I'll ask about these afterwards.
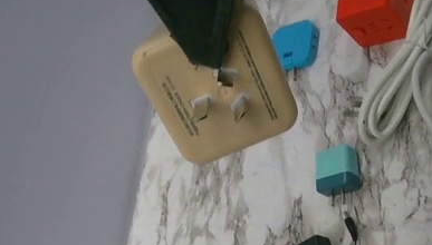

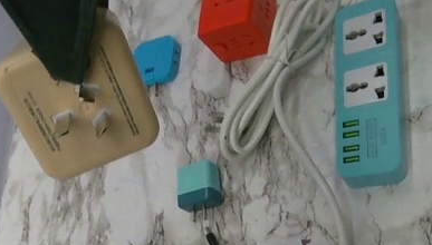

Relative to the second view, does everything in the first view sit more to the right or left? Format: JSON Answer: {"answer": "right"}
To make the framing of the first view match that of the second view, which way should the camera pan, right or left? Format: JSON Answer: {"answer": "right"}
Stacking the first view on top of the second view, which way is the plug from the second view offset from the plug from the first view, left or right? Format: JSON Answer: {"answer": "left"}
